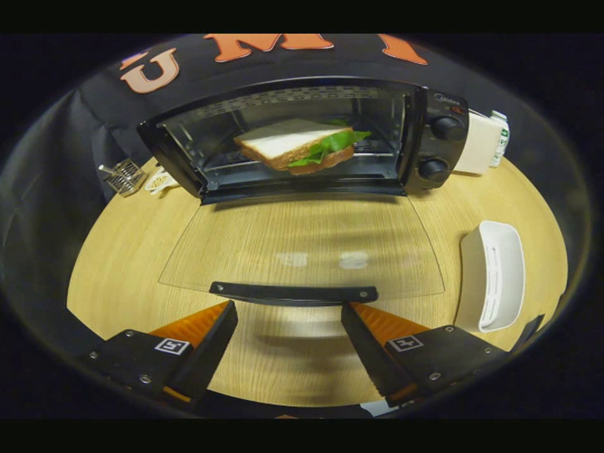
In terms of distance to the camera, which is greater: the spot at pixel x=379, y=302 or the spot at pixel x=239, y=215?
A) the spot at pixel x=379, y=302
B) the spot at pixel x=239, y=215
Answer:
B
Depth reading at the spot at pixel x=397, y=352?
A) 65 millimetres
B) 121 millimetres
Answer:
A
Find the distance between the spot at pixel x=335, y=219 and the camera.
A) 399 millimetres
B) 236 millimetres
Answer:
B
Estimate the camera's range to the spot at pixel x=251, y=331.
A) 806 millimetres
B) 177 millimetres
C) 1720 millimetres
D) 378 millimetres
Answer:
B
Camera distance of the spot at pixel x=192, y=205?
A) 315 millimetres
B) 840 millimetres
C) 515 millimetres
D) 1371 millimetres
Answer:
A
How far off is the spot at pixel x=151, y=250 from whoever took this picture?
A) 280 millimetres
B) 583 millimetres
Answer:
A
